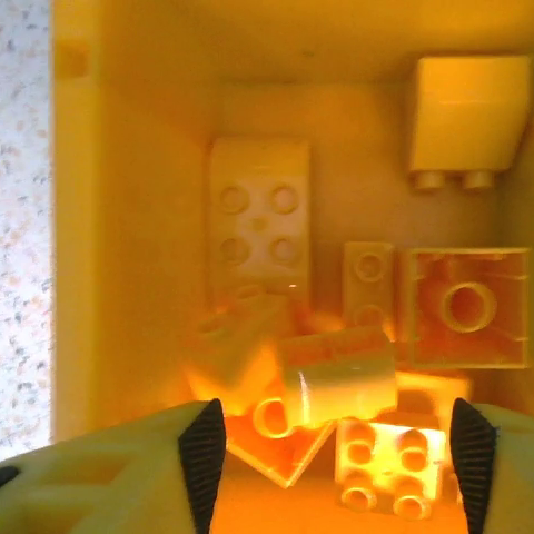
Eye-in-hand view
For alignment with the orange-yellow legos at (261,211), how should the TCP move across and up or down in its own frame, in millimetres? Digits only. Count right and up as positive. [-24, 26]
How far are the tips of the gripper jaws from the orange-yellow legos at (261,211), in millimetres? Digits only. 71
